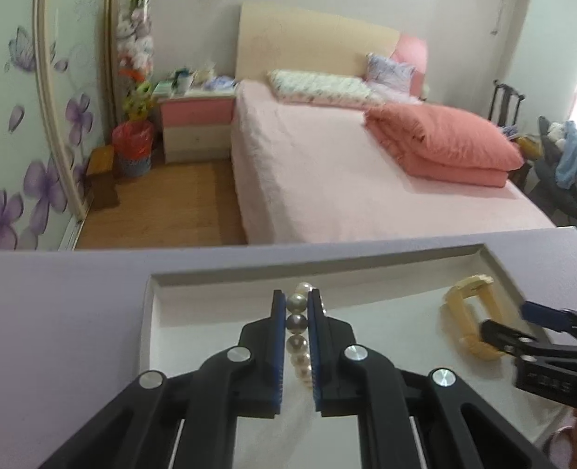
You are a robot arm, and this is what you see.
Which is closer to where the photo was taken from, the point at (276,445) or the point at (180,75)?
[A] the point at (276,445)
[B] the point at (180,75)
[A] the point at (276,445)
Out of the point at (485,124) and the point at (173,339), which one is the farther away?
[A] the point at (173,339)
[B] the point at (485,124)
[B] the point at (485,124)
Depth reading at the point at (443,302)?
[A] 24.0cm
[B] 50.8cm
[A] 24.0cm
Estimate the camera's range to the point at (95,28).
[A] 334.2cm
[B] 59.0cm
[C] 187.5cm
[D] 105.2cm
[D] 105.2cm
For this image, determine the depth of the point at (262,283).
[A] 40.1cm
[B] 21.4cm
[B] 21.4cm
